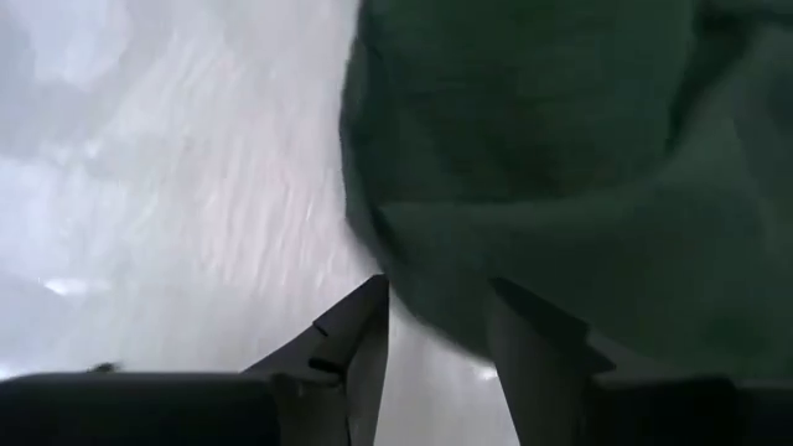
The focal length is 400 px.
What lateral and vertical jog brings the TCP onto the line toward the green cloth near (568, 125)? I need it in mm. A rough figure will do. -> 67 mm to the right / 34 mm up
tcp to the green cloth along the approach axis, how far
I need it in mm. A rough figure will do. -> about 93 mm
